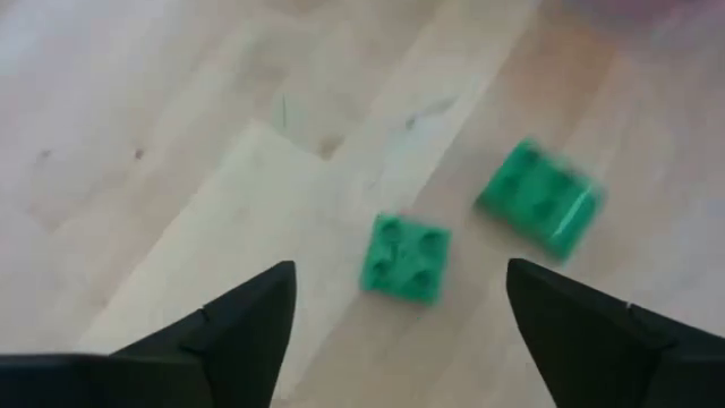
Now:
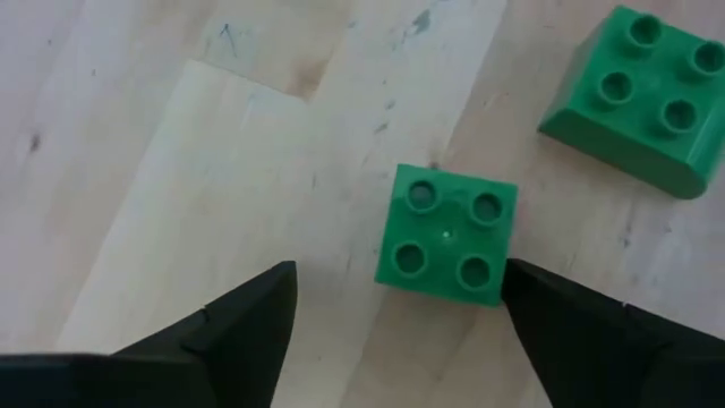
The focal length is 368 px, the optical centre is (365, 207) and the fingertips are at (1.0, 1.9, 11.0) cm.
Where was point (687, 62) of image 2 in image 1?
[555, 181]
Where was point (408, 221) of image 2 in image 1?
[381, 247]
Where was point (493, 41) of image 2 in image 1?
[452, 144]
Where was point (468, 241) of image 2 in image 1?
[419, 262]
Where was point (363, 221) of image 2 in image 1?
[347, 245]
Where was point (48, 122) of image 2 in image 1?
[151, 144]
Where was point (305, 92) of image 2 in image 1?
[325, 156]
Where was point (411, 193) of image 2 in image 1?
[384, 229]
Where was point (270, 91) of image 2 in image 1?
[302, 151]
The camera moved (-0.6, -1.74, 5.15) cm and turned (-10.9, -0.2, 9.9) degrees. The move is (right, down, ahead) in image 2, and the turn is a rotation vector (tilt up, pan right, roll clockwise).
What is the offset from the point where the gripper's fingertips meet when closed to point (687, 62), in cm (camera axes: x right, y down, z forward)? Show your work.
Same point in image 1: (555, 181)
Lens distortion: small
Corrected for the turn = (555, 181) rotated by (10.9, 0.2, -9.9) degrees = (551, 75)
Parallax in x = 551 - 687 = -136 px
Pixels from centre = 551 - 365 = 186 px
Depth = (focal length × move right - pixels from centre × move ahead) / parallax = (368 × (-0.6) - 186 × 5.15) / (-136) = (-220.8 - 957.9) / (-136) = -1178.7 / (-136) = 8.7 cm
Right of the camera = (x - centre x) × depth / focal length = (687 - 365) × 8.7 / 368 = 7.6 cm
Down from the camera = (y - centre y) × depth / focal length = (62 - 207) × 8.7 / 368 = -3.4 cm
From the fingertips = (right, down, depth) - fingertips = (7.6, -3.4, 8.7) - (1.0, 1.9, 11.0) = (6.6, -5.3, -2.3) cm
Between the fingers? no
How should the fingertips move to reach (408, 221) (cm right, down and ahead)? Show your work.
Same point in image 1: (381, 247)
Lens distortion: small
Corrected for the turn = (381, 247) rotated by (10.9, 0.2, -9.9) degrees = (383, 174)
Parallax in y = 174 - 221 = -47 px
Pixels from centre = 174 - 207 = -33 px
Depth = (focal length × move down - pixels from centre × move ahead) / parallax = (368 × (-1.74) - (-33) × 5.15) / (-47) = (-640.32 - (-169.95)) / (-47) = -470.37 / (-47) = 10.0 cm
Right of the camera = (x - centre x) × depth / focal length = (408 - 365) × 10.0 / 368 = 1.2 cm
Down from the camera = (y - centre y) × depth / focal length = (221 - 207) × 10.0 / 368 = 0.4 cm
From the fingertips = (right, down, depth) - fingertips = (1.2, 0.4, 10.0) - (1.0, 1.9, 11.0) = (0.2, -1.5, -1.0) cm
Between the fingers? maybe
